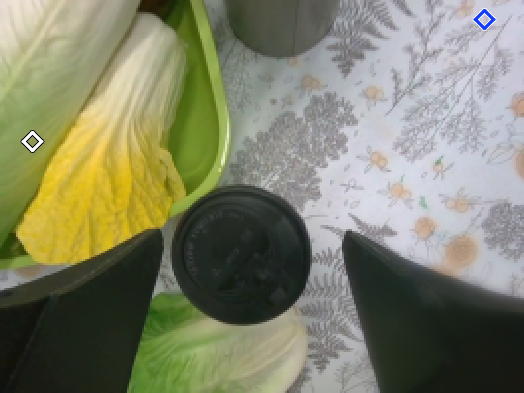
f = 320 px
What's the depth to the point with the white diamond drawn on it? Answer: 19.7 centimetres
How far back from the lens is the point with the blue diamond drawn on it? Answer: 28.6 centimetres
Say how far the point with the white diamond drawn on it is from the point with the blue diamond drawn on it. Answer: 37.8 centimetres
